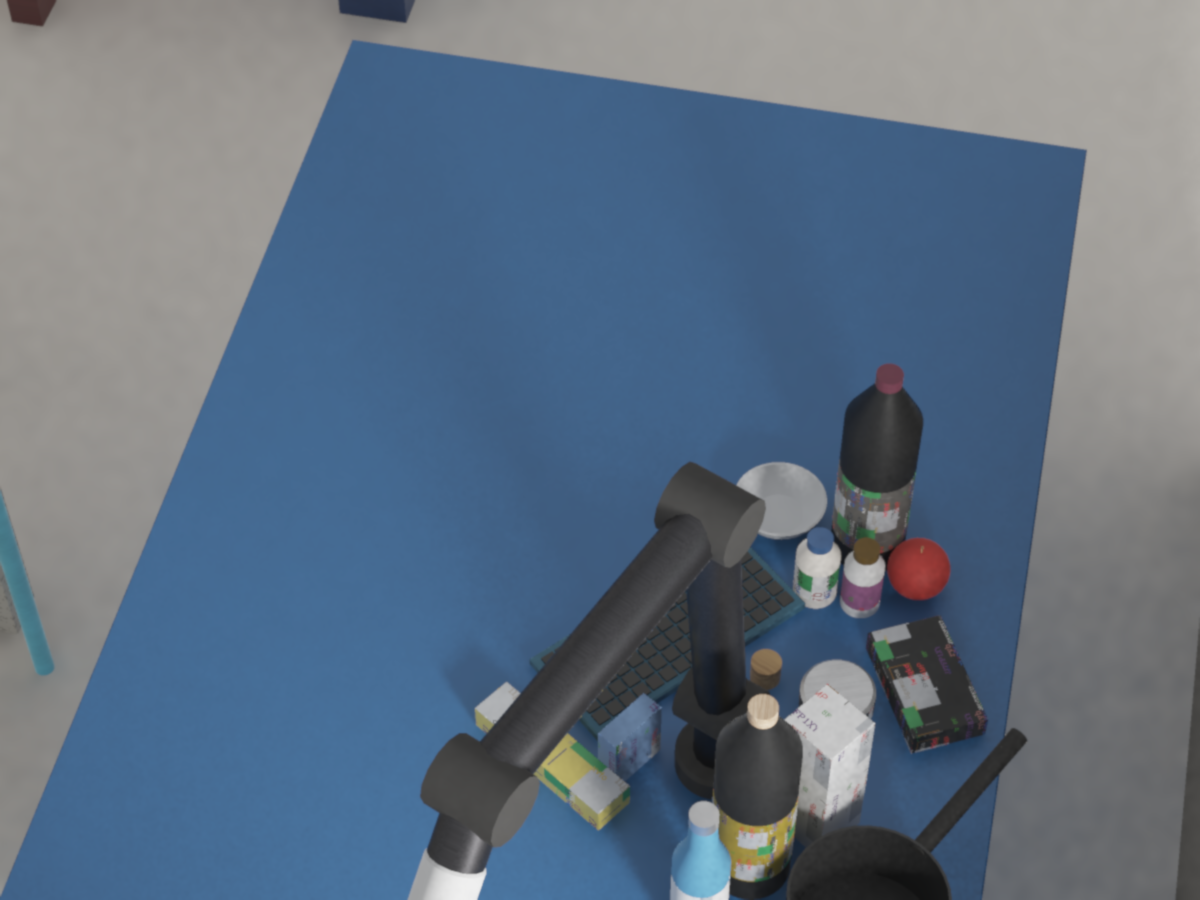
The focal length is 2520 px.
In this photo, of point <780, 485> and the bottle seen at <701, 859>, the more distant one is point <780, 485>.
Point <1113, 797> has a depth from the camera of 3.48 m.
The camera's distance to point <631, 678> comes out to 2.85 m.
In this image, the depth of point <1129, 591> is roughly 3.70 m.
Point <905, 521> appears at a camera distance of 2.91 m.
